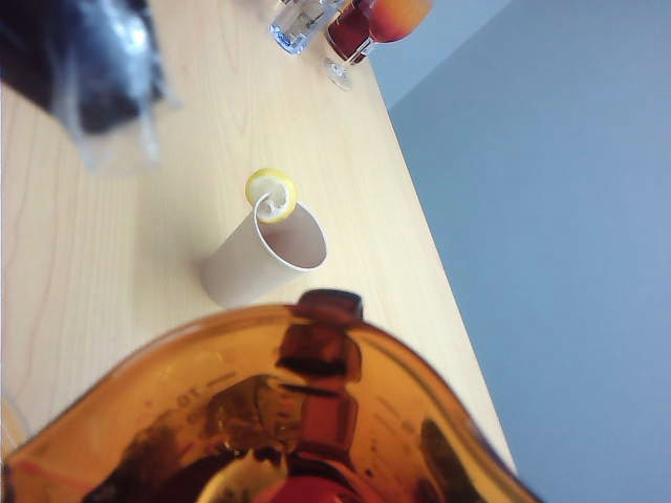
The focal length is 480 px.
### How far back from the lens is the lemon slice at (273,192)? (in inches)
Approximately 15.0 inches.

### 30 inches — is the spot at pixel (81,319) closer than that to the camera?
Yes.

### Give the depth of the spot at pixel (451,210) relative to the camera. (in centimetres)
209.8 centimetres from the camera.

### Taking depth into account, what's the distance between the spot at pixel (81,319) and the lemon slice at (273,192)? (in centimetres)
Straight line: 16.3 centimetres.

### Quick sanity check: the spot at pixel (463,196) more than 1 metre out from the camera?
Yes.

